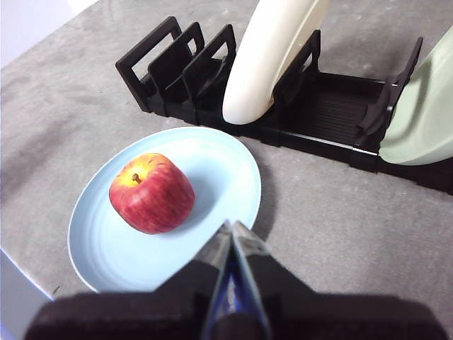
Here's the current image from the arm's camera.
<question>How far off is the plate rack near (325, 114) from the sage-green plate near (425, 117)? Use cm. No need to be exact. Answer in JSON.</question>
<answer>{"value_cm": 10}</answer>
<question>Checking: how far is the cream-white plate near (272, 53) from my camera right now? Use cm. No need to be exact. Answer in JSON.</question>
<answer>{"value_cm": 24}</answer>
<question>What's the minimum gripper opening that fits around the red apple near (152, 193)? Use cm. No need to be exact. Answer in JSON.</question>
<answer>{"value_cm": 7}</answer>
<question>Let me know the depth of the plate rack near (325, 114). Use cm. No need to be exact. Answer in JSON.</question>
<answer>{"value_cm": 36}</answer>
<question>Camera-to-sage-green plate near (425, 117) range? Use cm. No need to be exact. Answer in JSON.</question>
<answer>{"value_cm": 30}</answer>
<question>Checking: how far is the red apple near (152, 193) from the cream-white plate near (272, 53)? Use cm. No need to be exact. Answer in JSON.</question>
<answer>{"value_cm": 14}</answer>
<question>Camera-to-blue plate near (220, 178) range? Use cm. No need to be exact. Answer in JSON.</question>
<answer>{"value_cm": 34}</answer>
